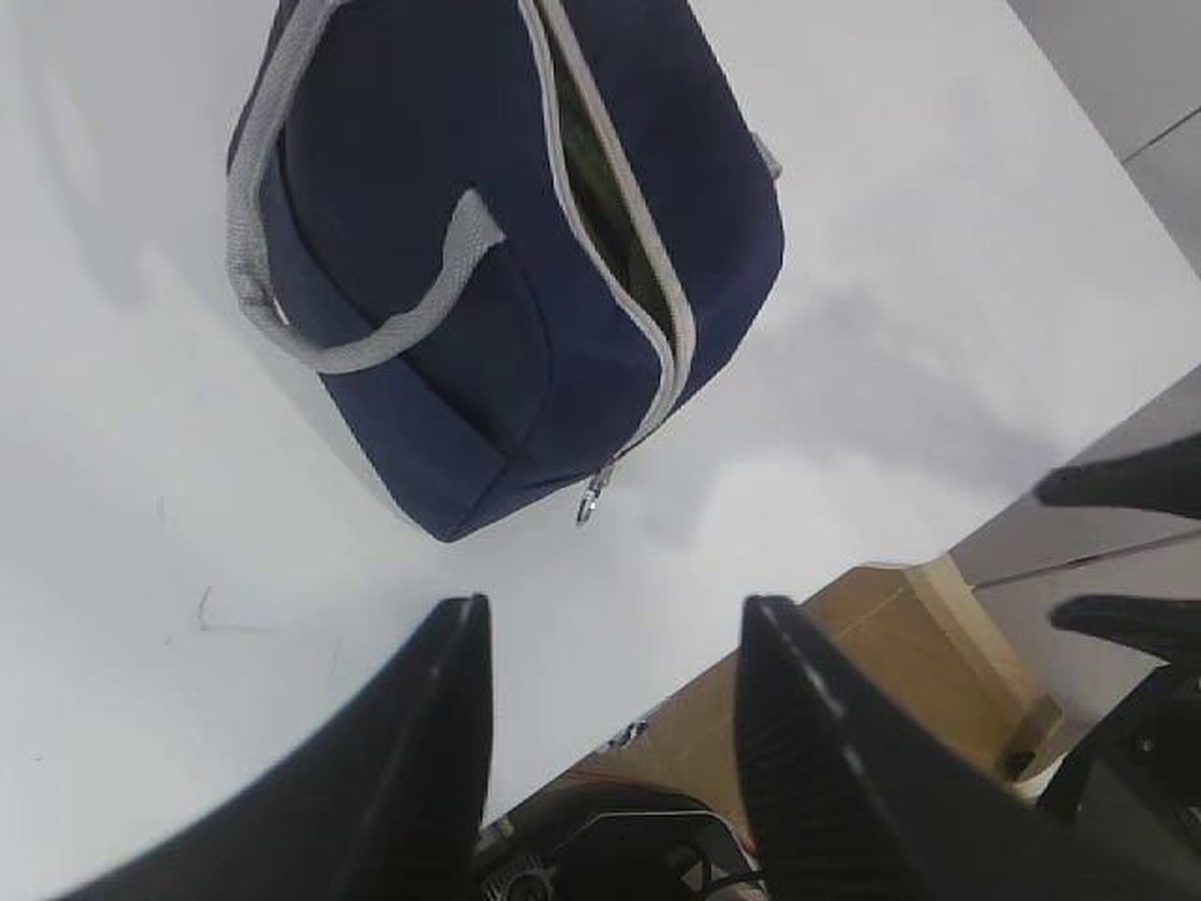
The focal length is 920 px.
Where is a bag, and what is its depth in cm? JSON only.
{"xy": [509, 246], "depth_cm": 29.3}
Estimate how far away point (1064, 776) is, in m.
0.585
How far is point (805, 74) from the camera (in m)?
0.690
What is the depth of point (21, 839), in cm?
37.3
